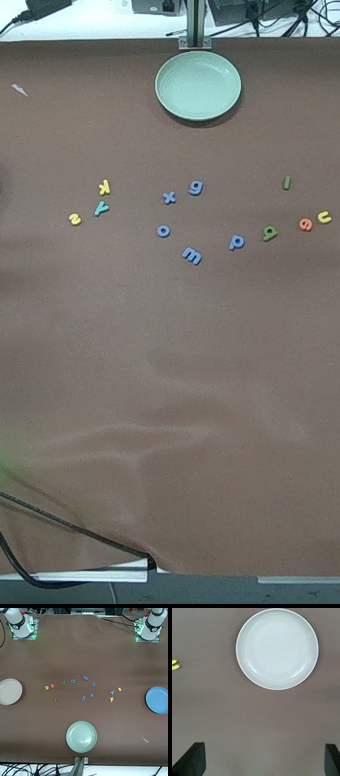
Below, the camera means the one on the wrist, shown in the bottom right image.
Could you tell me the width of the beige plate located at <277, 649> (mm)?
About 199 mm, judging by the image.

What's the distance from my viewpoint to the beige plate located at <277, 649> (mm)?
Estimated at 508 mm.

